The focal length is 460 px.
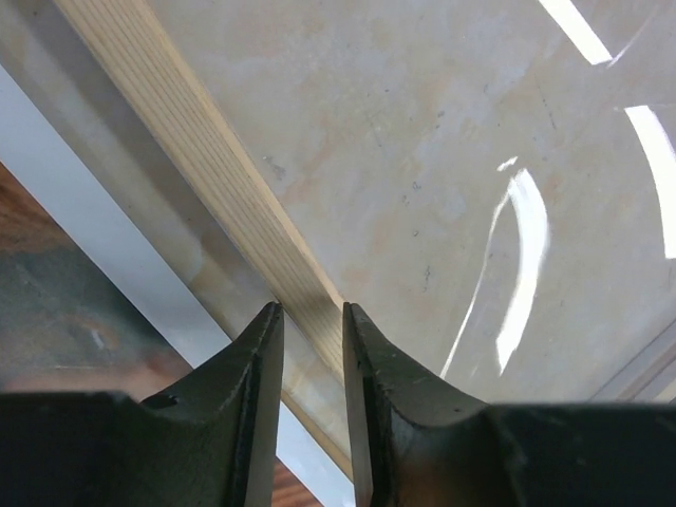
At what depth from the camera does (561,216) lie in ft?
0.721

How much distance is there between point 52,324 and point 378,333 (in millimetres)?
98

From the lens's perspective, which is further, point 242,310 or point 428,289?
point 428,289

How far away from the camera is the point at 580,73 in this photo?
19.9 centimetres

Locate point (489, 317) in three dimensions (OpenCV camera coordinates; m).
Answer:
(0.071, 0.030, 0.219)

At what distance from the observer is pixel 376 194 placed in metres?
0.173

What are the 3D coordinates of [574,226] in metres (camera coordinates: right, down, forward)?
(0.114, -0.013, 0.226)

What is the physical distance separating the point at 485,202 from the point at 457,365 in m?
0.079

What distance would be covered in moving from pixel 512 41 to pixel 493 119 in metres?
0.030

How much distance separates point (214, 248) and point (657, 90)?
0.718 feet

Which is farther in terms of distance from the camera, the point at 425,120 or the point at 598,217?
the point at 598,217

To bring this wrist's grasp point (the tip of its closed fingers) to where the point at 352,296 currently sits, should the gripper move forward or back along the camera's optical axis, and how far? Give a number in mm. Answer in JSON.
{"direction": "forward", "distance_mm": 33}

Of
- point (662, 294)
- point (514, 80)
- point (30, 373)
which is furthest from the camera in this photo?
point (662, 294)

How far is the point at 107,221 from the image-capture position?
0.130 m

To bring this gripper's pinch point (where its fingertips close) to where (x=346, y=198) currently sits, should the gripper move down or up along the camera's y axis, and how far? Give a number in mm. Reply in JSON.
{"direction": "up", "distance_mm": 40}

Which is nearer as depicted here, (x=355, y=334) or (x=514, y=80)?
(x=355, y=334)

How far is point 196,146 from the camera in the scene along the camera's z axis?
0.413 ft

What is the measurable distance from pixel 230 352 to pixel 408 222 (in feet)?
0.346

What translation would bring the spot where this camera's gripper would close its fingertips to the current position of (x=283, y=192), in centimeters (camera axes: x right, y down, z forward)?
(-1.1, -4.0, 0.8)

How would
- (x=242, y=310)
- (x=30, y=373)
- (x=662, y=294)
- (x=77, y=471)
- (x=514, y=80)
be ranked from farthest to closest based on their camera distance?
(x=662, y=294)
(x=514, y=80)
(x=242, y=310)
(x=30, y=373)
(x=77, y=471)

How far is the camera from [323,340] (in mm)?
161

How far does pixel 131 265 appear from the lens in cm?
13.6

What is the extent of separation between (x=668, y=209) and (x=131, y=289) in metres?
0.270

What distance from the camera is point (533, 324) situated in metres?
0.235

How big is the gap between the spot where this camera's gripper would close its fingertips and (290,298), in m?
0.009

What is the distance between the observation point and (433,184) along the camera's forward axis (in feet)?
0.600

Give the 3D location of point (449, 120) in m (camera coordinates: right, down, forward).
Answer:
(0.042, -0.051, 0.177)
